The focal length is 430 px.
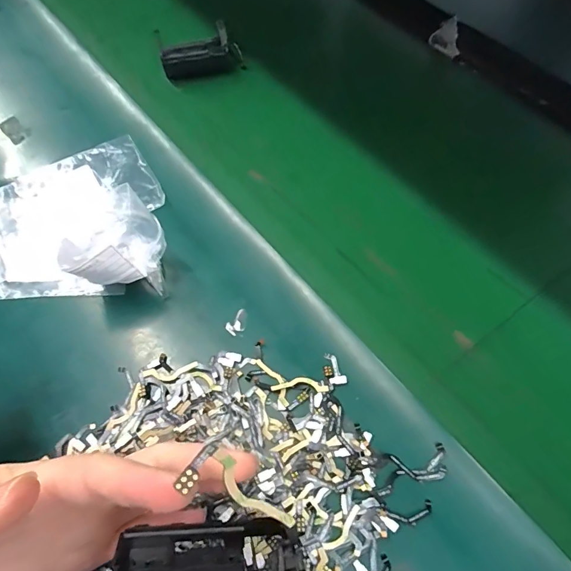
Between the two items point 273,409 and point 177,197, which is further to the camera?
point 177,197

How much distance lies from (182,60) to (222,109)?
0.190 ft

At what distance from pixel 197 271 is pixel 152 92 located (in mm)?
287

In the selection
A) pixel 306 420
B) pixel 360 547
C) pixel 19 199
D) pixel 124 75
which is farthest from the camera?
pixel 124 75

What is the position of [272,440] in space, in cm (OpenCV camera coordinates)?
(-0.9, 10.0, 26.2)

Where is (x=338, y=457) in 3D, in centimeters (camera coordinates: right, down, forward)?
(3.2, 10.8, 25.6)

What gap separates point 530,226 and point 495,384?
26.9 centimetres

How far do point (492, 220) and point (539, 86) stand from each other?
0.460 ft

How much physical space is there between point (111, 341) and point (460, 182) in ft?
1.458

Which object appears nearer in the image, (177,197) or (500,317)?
(500,317)

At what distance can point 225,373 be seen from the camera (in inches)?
11.18

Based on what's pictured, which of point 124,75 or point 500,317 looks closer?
point 500,317

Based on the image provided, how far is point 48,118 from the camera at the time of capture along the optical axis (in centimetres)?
42.1

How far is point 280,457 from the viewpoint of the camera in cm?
25.1

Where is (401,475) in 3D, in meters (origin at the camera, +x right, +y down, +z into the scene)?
(0.070, 0.117, 0.253)

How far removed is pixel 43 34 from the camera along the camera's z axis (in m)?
0.486

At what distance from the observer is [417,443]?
26.1 cm

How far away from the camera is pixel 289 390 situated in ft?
0.915

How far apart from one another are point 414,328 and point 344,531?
0.154 meters

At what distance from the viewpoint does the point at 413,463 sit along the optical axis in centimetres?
25.6

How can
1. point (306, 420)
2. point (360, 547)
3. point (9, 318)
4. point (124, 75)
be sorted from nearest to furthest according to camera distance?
point (360, 547) < point (306, 420) < point (9, 318) < point (124, 75)

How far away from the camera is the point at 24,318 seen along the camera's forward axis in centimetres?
31.3

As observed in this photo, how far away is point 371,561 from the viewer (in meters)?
0.229
